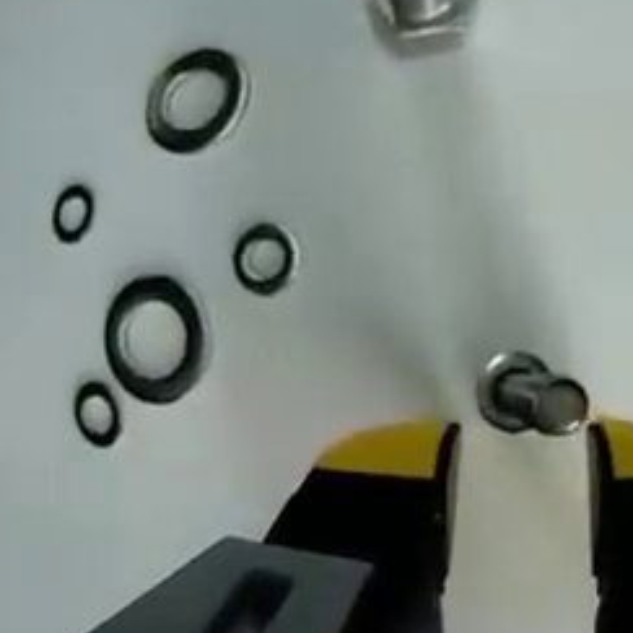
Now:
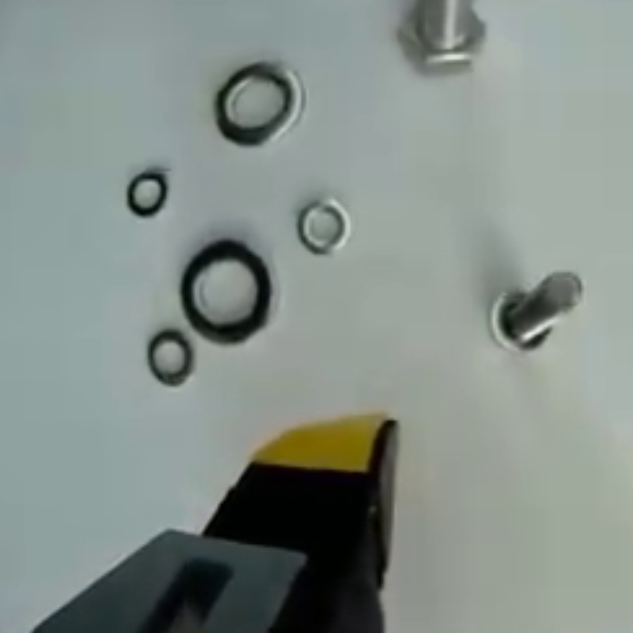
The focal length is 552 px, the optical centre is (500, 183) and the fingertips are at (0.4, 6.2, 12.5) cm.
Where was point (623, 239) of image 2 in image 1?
out of view
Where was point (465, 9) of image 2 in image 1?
out of view
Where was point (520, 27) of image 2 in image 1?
[515, 1]
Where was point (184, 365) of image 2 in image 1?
[112, 424]
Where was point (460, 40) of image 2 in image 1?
[443, 9]
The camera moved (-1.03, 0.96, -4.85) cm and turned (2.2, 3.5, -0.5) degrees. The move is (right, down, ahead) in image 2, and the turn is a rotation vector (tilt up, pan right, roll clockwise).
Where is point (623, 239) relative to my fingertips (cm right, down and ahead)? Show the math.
Match in image 1: out of view, so can't triangulate
Depth by eye ≈ 19.3 cm
Right of the camera = (x - centre x) × depth / focal length = (623 - 500) × 19.3 / 552 = 4.3 cm
Down from the camera = (y - centre y) × depth / focal length = (239 - 183) × 19.3 / 552 = 2.0 cm
Offset = (right, down, depth) - fingertips = (4.3, 2.0, 19.3) - (0.4, 6.2, 12.5) = (3.9, -4.2, 6.8) cm
Would closing now pinch that exact spot? no
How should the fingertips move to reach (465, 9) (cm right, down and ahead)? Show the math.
Match in image 1: out of view, so can't triangulate
Depth by eye ≈ 18.7 cm
Right of the camera ≈ -1.2 cm
Down from the camera ≈ -6.1 cm
Offset = (right, down, depth) - fingertips = (-1.2, -6.1, 18.7) - (0.4, 6.2, 12.5) = (-1.6, -12.3, 6.2) cm
Would closing now pinch that exact spot? no
